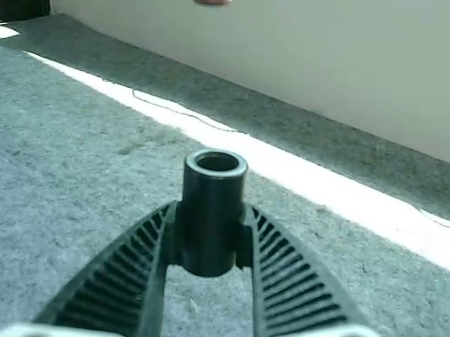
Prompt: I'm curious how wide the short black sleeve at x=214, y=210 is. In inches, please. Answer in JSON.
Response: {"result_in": 0.7}

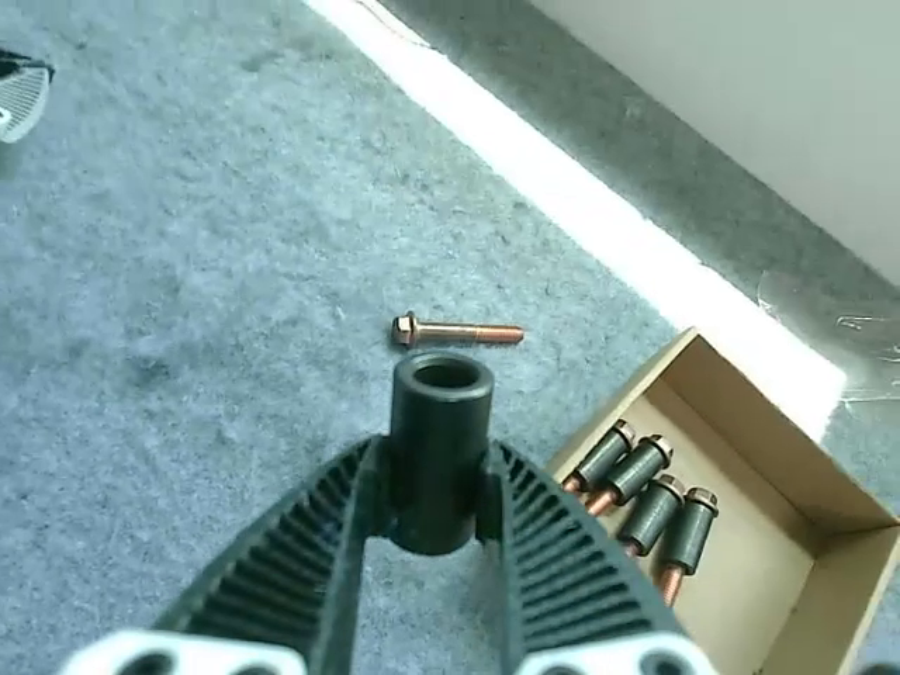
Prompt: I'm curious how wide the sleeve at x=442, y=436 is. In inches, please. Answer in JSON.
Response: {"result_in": 0.7}

